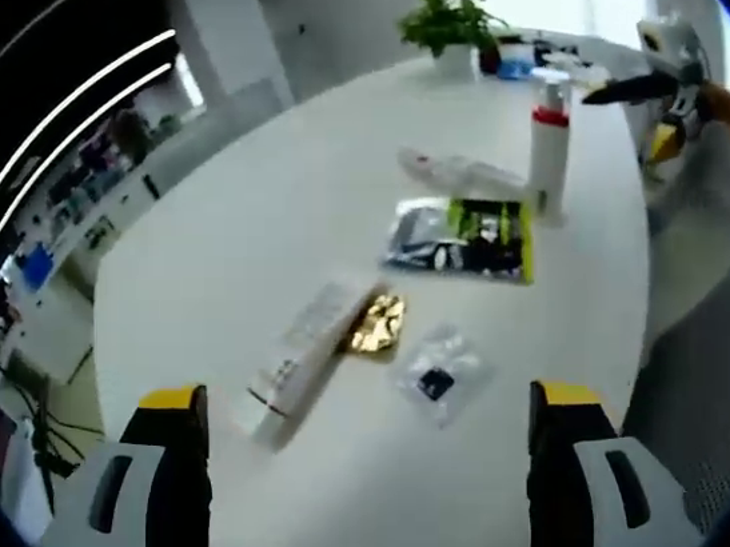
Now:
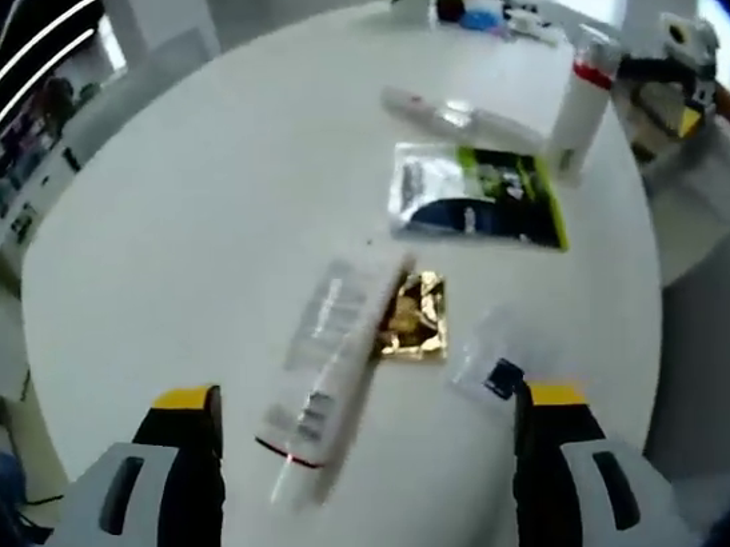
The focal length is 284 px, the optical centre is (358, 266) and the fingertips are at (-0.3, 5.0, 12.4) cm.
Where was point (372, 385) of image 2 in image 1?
[337, 371]
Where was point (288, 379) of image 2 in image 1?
[278, 354]
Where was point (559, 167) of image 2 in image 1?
[539, 209]
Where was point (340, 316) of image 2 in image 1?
[322, 319]
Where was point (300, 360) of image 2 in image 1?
[288, 343]
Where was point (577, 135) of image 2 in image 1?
[545, 176]
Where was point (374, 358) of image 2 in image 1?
[340, 351]
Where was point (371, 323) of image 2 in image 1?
[340, 324]
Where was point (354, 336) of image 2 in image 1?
[327, 332]
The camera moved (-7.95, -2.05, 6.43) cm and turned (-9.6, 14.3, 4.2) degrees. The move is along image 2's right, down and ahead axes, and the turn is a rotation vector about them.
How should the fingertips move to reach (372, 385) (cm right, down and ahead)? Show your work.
Match in image 1: (337, 371)
Lens distortion: small
With the camera's turn undone = (337, 371) rotated by (9.6, -14.3, -4.2) degrees = (272, 327)
Disparity in x = 272 − 372 = -100 px
Pixels from centre = 272 − 358 = -86 px
Depth = (focal length × move right − pixels from centre × move ahead) ÷ disparity = (284 × (-7.95) − (-86) × 6.43) ÷ (-100) = (-2257.8 − (-552.98)) ÷ (-100) = -1704.82 ÷ (-100) = 17.0 cm
Right of the camera ≈ 0.9 cm
Down from the camera ≈ 7.7 cm
Offset = (right, down, depth) − fingertips = (0.9, 7.7, 17.0) − (-0.3, 5.0, 12.4) = (1.2, 2.7, 4.6) cm
Between the fingers? no
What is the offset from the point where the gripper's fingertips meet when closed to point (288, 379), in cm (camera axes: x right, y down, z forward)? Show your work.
Match in image 1: (278, 354)
Lens distortion: small
With the camera's turn undone = (278, 354) rotated by (9.6, -14.3, -4.2) degrees = (205, 319)
Disparity in x = 205 − 288 = -83 px
Pixels from centre = 205 − 358 = -153 px
Depth = (focal length × move right − pixels from centre × move ahead) ÷ disparity = (284 × (-7.95) − (-153) × 6.43) ÷ (-83) = (-2257.8 − (-983.79)) ÷ (-83) = -1274.01 ÷ (-83) = 15.3 cm
Right of the camera ≈ -4.1 cm
Down from the camera ≈ 6.7 cm
Offset = (right, down, depth) − fingertips = (-4.1, 6.7, 15.3) − (-0.3, 5.0, 12.4) = (-3.8, 1.7, 2.9) cm
Between the fingers? no
